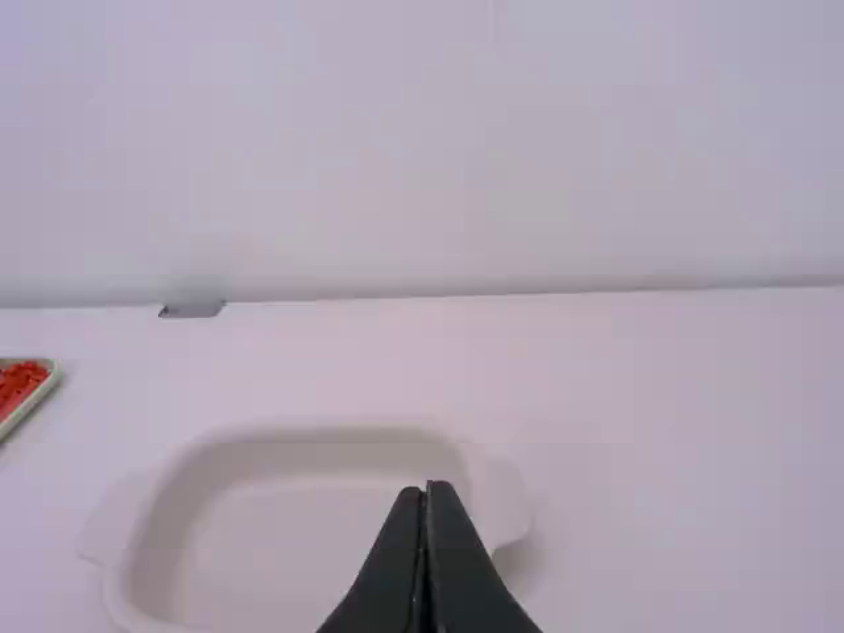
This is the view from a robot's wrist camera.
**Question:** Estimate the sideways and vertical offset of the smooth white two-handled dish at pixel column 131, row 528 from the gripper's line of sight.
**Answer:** Pointing the fingers straight at the smooth white two-handled dish at pixel column 131, row 528 calls for a shift of 15.6 cm left and 14.3 cm down.

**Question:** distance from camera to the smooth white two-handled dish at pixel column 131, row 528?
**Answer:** The smooth white two-handled dish at pixel column 131, row 528 sits 27.1 cm from the camera.

